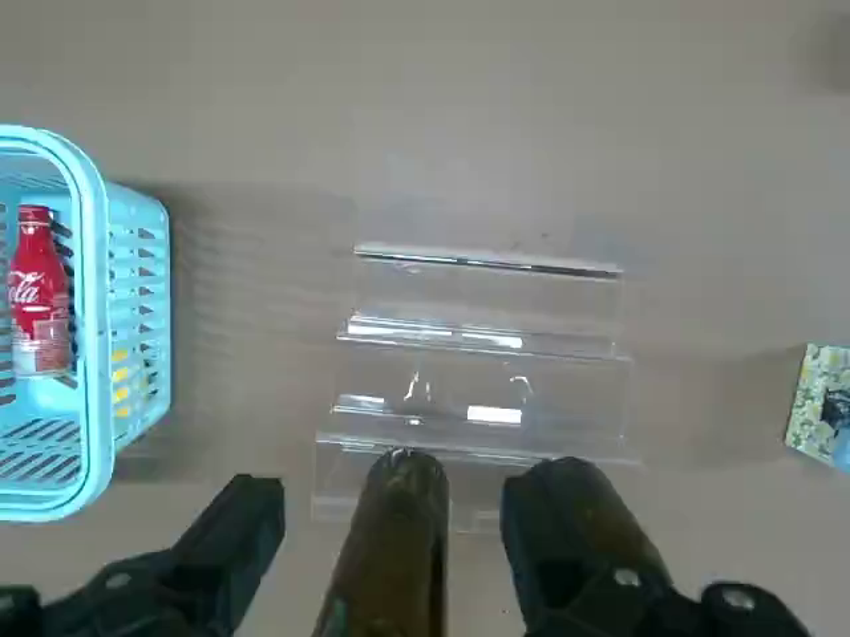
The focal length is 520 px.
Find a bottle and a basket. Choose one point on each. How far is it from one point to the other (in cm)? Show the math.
Bottle: at (36, 282), depth: about 53.6 cm
Basket: at (67, 425), depth: about 56.6 cm
Difference in the image plane: about 15.8 cm
Depth difference = 56.6 - 53.6 = 3.0 cm
Distance = sqrt(difference in the image plane^2 + depth difference^2) = sqrt(15.8^2 + 3.0^2) = 16.1 cm
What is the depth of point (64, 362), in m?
0.565
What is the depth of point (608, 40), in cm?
53.1
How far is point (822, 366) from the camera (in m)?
0.547
